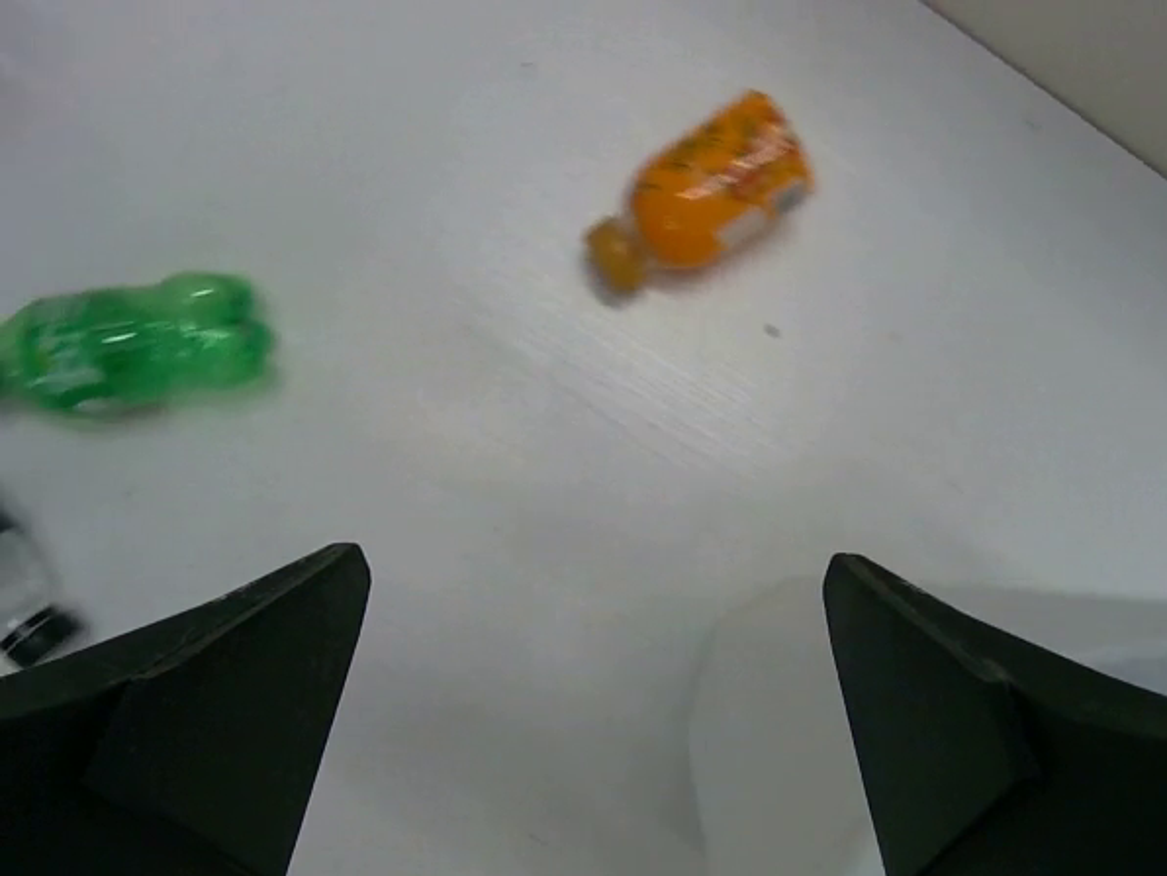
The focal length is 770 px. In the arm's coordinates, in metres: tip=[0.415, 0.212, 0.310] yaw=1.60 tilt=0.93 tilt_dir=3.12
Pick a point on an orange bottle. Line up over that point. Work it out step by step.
Orange bottle: at (729, 177)
Where the gripper would land: (584, 529)
Offset right in the image ≈ 0.071 m
Offset up in the image ≈ 0.179 m
Image right, in the arm's axes = (cos(yaw), sin(yaw)) = (cos(1.60), sin(1.60)) = (-0.029, 1.000)
Image up, in the arm's axes = (-sin(yaw), cos(yaw)) = (-1.000, -0.029)
Move = offset right × image right + offset up × image up = 0.071 × (-0.029, 1.000) + 0.179 × (-1.000, -0.029) = (-0.181, 0.066) m
New position = tip + move = (0.415, 0.212) + (-0.181, 0.066) = (0.234, 0.278) m
Length of the move = √((-0.181)² + 0.066²) = 0.193 m
Already lined up (within 0.02 m)? 0.193 ≥ 0.02, so no
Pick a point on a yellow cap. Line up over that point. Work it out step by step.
Yellow cap: at (615, 249)
Where the gripper would land: (584, 529)
Offset right in the image ≈ 0.015 m
Offset up in the image ≈ 0.152 m
Image right, in the arm's axes = (cos(yaw), sin(yaw)) = (cos(1.60), sin(1.60)) = (-0.029, 1.000)
Image up, in the arm's axes = (-sin(yaw), cos(yaw)) = (-1.000, -0.029)
Move = offset right × image right + offset up × image up = 0.015 × (-0.029, 1.000) + 0.152 × (-1.000, -0.029) = (-0.152, 0.011) m
New position = tip + move = (0.415, 0.212) + (-0.152, 0.011) = (0.263, 0.223) m
Length of the move = √((-0.152)² + 0.011²) = 0.152 m
Already lined up (within 0.02 m)? 0.152 ≥ 0.02, so no
